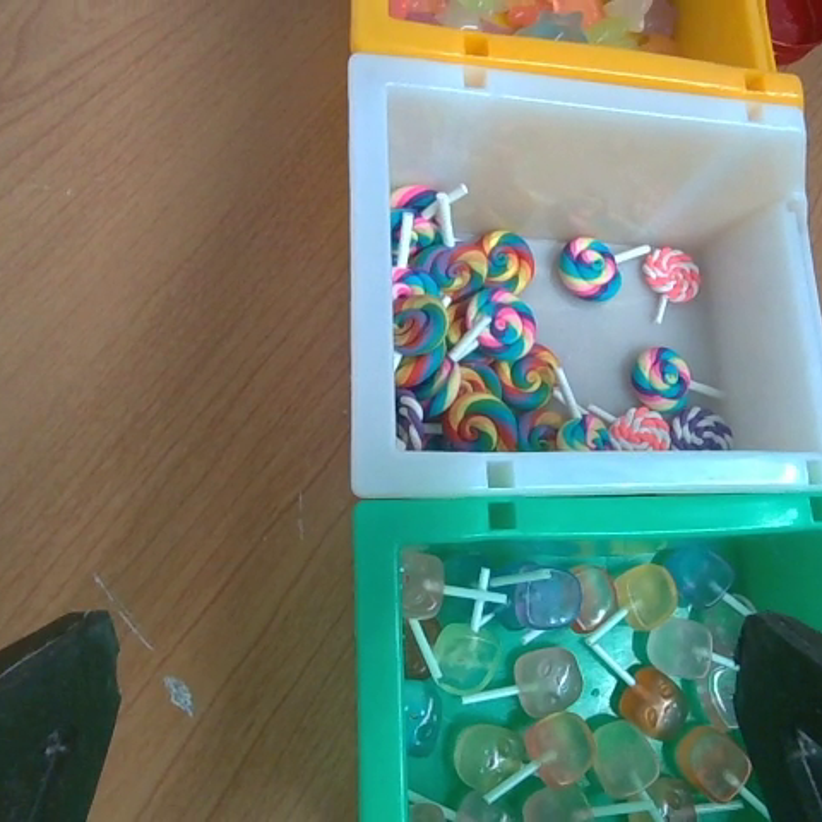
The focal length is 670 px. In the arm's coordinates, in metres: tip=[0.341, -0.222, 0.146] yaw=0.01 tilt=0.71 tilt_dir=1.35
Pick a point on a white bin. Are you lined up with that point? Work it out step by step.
White bin: at (569, 137)
Going straight down, the gripper lands at: (378, 632)
Error right in the image ≈ 0.058 m
Error up in the image ≈ 0.145 m
Image right, in the arm's axes = (cos(yaw), sin(yaw)) = (cos(0.01), sin(0.01)) = (1.000, 0.010)
Image up, in the arm's axes = (-sin(yaw), cos(yaw)) = (-0.010, 1.000)
Move = error right × image right + error up × image up = 0.058 × (1.000, 0.010) + 0.145 × (-0.010, 1.000) = (0.057, 0.146) m
Target = tip + move = (0.341, -0.222) + (0.057, 0.146) = (0.398, -0.076) m
Distance to move = √(0.057² + 0.146²) = 0.157 m
Lined up (within 0.02 m)? 0.157 ≥ 0.02, so no
